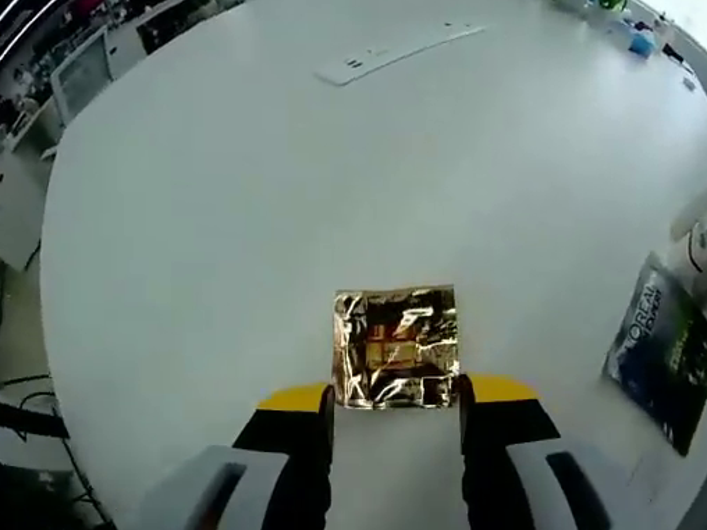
So how far away from us is the round white table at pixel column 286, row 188 in this picture? Reply in plain English. Answer: The round white table sits about 0.207 m away.
Estimate the distance that separates the square gold foil sachet at pixel column 397, row 349 and the round white table. Reply in plain English. Answer: About 0.143 m apart.
Estimate the square gold foil sachet's real width, not how big it looks in the image. Reply in plain English. Answer: Somewhere near 0.058 m.
